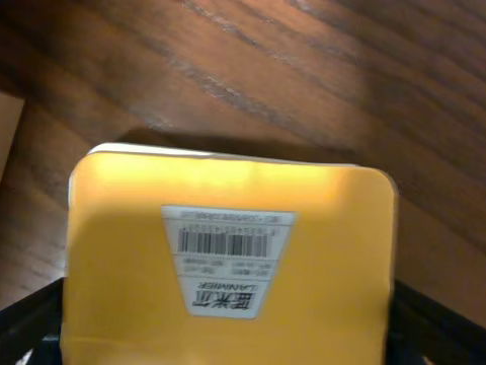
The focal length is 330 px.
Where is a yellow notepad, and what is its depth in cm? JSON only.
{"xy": [231, 247], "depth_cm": 7.8}
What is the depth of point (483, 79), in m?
0.093
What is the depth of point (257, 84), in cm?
9.4
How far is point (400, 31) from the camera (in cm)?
9.3
